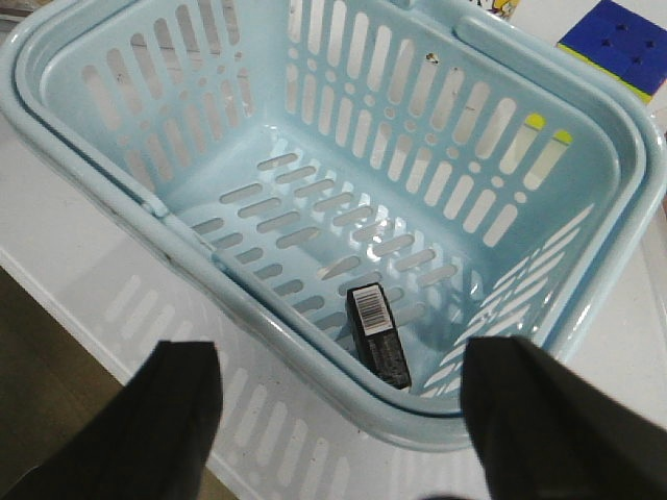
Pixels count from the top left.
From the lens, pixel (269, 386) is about 38 centimetres away.
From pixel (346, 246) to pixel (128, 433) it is 35 centimetres.
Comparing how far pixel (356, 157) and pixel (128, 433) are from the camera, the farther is pixel (356, 157).
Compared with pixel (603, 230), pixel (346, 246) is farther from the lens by 19 centimetres.
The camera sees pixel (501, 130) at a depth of 33 centimetres.
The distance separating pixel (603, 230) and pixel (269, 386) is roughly 25 centimetres.
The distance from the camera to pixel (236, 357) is 39 centimetres.
